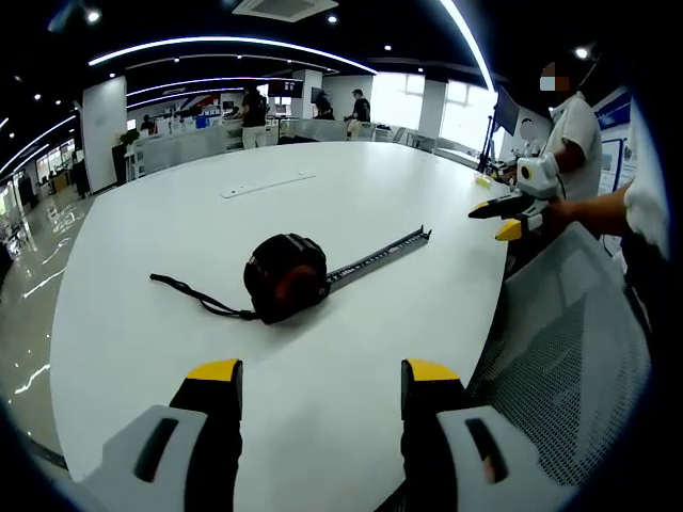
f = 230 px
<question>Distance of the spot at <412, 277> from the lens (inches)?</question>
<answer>About 12.4 inches</answer>
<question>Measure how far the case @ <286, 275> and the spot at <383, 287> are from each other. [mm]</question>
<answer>About 145 millimeters</answer>
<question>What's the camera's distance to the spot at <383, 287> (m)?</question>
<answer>About 0.294 meters</answer>
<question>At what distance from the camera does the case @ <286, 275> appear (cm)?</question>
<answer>About 20.0 centimeters</answer>
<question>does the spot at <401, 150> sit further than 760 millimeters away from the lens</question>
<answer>Yes</answer>
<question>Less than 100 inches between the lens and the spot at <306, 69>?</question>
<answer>No</answer>
